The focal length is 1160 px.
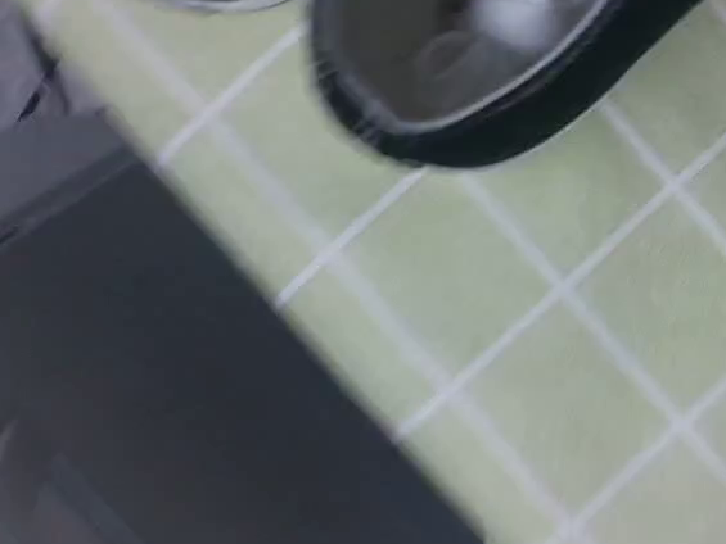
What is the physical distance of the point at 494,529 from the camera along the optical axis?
0.32 meters

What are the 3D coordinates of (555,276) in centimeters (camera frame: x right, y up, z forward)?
(5.2, -0.1, 31.5)

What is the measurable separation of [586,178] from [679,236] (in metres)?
0.03

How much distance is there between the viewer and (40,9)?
0.34m

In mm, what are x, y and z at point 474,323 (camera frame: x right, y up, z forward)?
(30, -14, 321)

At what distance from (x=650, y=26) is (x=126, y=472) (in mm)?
363

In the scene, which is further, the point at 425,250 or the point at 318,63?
the point at 425,250

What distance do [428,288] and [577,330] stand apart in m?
0.04

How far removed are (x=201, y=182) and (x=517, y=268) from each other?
0.09 m

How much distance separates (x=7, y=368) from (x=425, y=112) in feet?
1.17

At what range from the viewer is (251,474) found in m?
0.54

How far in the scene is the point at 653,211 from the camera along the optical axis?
12.11 inches

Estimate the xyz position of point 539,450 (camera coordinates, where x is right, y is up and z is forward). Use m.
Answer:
(0.048, -0.050, 0.320)

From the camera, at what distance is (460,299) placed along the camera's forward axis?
0.32 m

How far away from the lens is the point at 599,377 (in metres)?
0.31

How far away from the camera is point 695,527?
312 mm

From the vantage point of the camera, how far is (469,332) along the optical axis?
1.054 feet

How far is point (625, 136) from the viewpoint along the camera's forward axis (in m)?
0.31

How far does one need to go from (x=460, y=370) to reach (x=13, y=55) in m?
1.12

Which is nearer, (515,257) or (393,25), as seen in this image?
(393,25)
